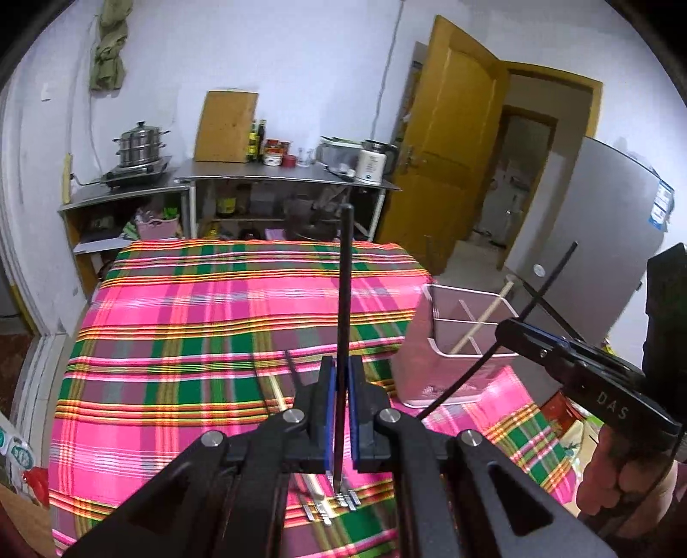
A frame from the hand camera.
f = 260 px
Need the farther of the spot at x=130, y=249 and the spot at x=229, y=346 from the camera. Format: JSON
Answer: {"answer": "spot at x=130, y=249"}
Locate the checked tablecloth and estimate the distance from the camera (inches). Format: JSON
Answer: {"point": [193, 326], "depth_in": 14.2}
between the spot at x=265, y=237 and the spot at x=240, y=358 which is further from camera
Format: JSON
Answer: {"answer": "spot at x=265, y=237"}
